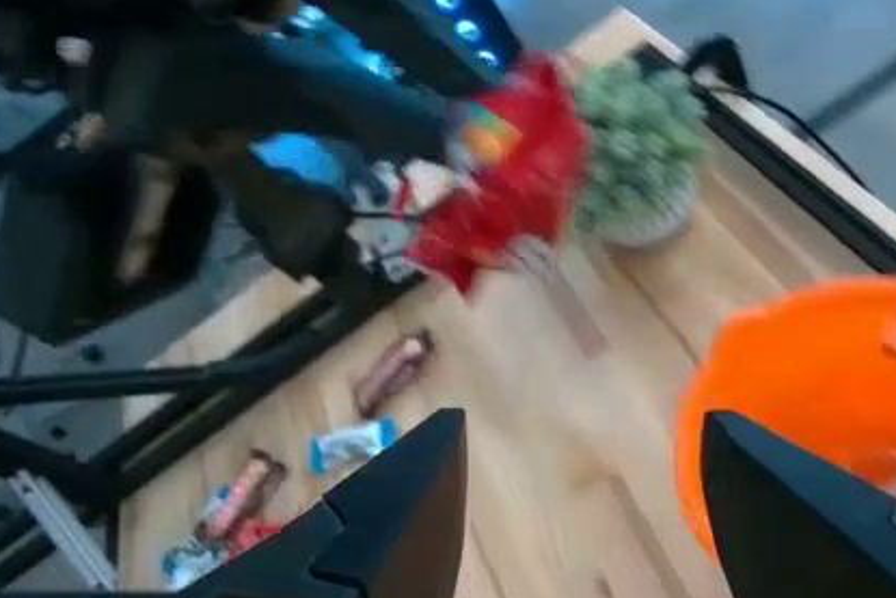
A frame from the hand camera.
Operator: does the gripper need to shift right to line up with the orange pail
Robot: Yes
Operator: find the forward offset of the orange pail from the fingertips along the tool axis
Give it in cm. Leave out the unit.
Robot: 26.8
